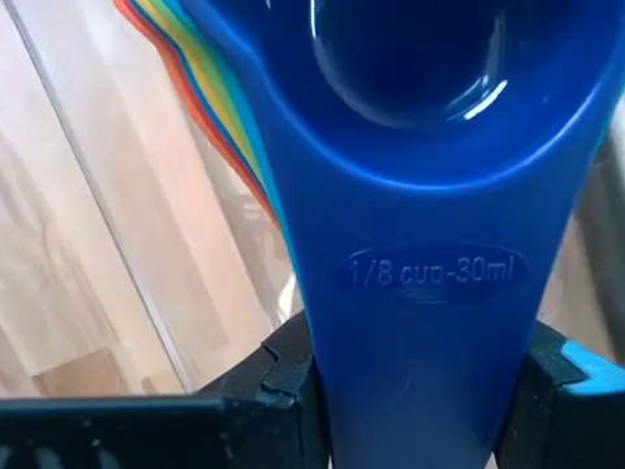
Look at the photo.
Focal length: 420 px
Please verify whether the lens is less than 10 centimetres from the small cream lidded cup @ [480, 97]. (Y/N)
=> small cream lidded cup not found
Point to a blue cup.
=> [439, 78]
Can you tell how far the spot at [400, 395] is from the camera? I need it in cm. Round it. Digits only.
=> 7
